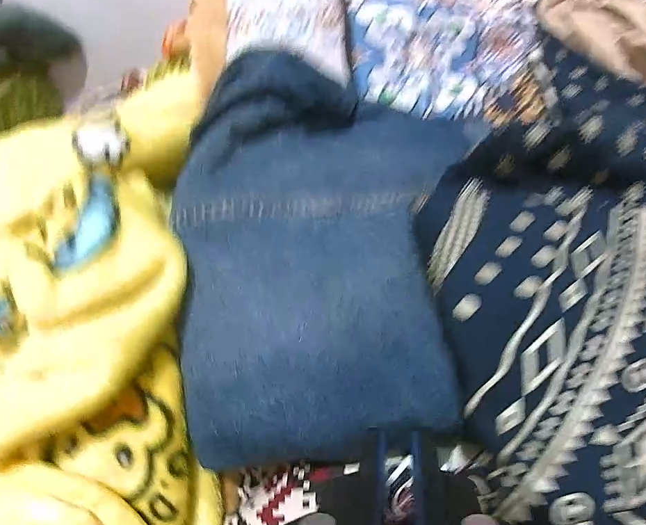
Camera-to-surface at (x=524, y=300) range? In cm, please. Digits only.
15.7

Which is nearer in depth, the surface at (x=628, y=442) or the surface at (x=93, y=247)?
surface at (x=628, y=442)

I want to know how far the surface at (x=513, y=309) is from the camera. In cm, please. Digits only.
15.5

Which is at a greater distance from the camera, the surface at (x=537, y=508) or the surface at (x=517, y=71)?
surface at (x=517, y=71)

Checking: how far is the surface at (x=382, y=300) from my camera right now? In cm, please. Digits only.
19.5

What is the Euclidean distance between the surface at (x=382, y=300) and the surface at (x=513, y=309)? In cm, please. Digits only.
6.1

